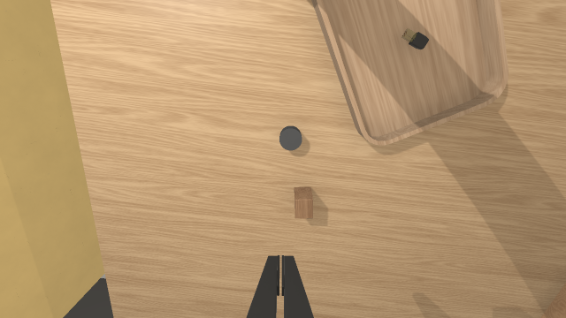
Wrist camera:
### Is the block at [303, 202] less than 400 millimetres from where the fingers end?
Yes.

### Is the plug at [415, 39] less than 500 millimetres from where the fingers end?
Yes.

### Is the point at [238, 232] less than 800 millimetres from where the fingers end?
Yes.

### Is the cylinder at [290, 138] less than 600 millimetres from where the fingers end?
Yes.

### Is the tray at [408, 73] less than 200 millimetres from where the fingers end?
No.

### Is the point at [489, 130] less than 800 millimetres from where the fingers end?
Yes.

